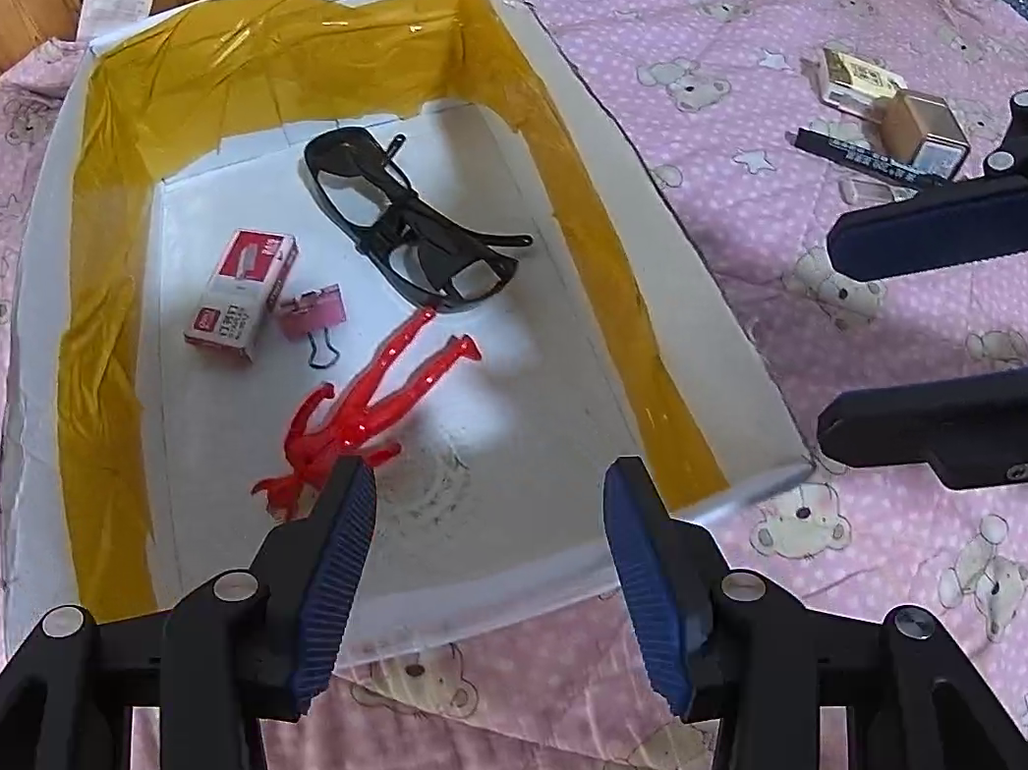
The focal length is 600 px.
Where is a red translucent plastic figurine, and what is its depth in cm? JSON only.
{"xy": [353, 422], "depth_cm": 25.8}
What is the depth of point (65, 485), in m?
0.169
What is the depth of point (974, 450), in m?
0.072
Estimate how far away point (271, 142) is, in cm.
35.5
